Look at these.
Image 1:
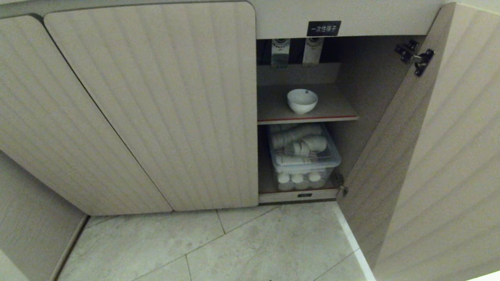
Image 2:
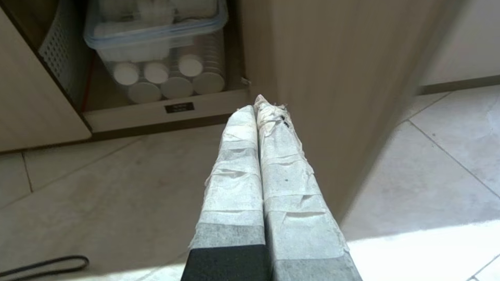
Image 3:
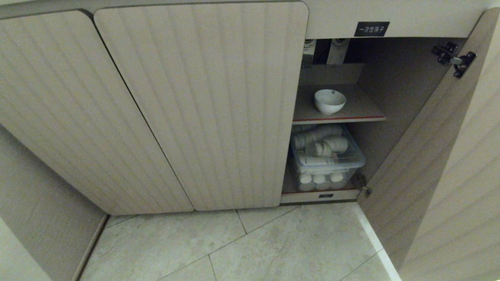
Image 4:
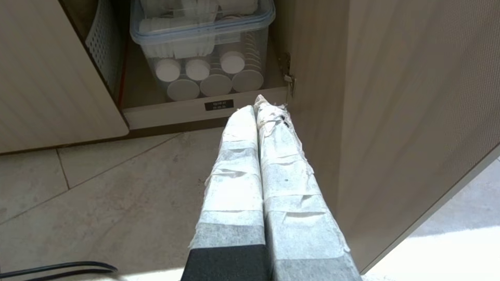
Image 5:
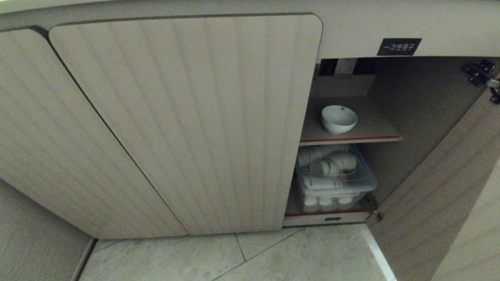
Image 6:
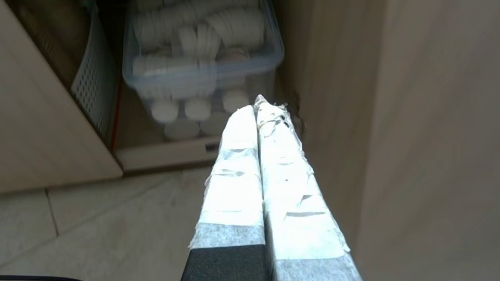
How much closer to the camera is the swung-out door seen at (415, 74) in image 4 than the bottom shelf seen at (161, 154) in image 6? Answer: 43.3 centimeters.
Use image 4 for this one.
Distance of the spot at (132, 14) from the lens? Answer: 69.7 centimeters.
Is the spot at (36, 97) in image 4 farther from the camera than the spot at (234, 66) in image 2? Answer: No.
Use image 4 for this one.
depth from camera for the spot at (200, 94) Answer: 83.2 centimeters.
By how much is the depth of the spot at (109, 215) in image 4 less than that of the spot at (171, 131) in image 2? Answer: 12.8 centimeters.
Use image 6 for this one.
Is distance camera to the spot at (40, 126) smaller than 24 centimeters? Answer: No.
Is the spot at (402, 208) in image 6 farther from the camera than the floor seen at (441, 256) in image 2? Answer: No.
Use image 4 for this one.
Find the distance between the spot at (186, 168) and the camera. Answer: 83.3 centimeters.
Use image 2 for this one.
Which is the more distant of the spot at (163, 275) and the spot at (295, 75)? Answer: The spot at (163, 275).
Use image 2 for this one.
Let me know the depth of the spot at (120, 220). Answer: 76.2 centimeters.
